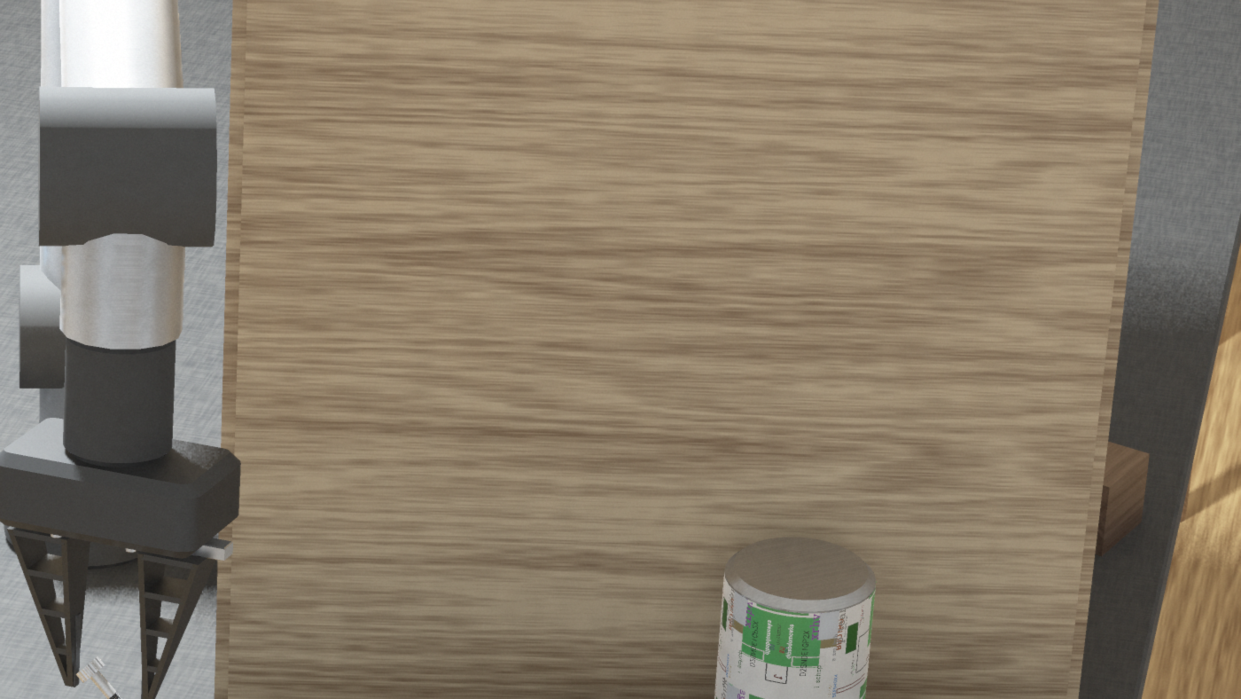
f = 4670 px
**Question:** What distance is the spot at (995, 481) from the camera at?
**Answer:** 8 feet.

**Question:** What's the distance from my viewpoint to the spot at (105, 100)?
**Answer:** 6 feet.

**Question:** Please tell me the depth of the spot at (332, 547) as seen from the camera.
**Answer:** 8 feet.

